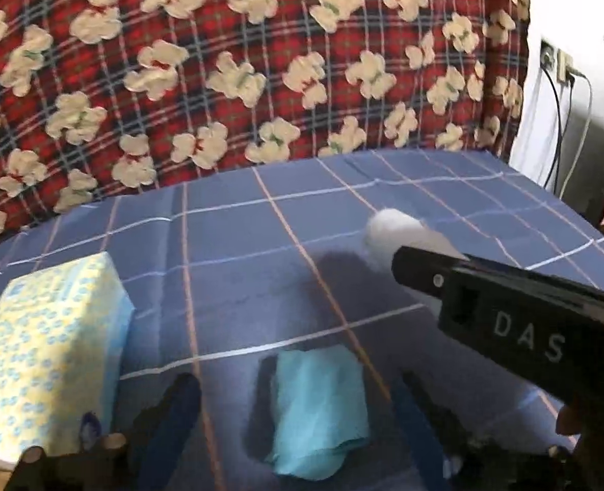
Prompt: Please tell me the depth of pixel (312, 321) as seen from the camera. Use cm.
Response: Looks like 18.2 centimetres.

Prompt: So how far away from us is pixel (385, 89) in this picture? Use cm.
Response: I'd say 40.6 centimetres.

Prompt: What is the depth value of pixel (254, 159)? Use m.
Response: Close to 0.411 metres.

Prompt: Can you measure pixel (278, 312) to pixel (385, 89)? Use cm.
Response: 37.3 centimetres

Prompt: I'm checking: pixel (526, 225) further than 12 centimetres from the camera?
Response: yep

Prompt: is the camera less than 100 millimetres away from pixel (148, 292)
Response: nope

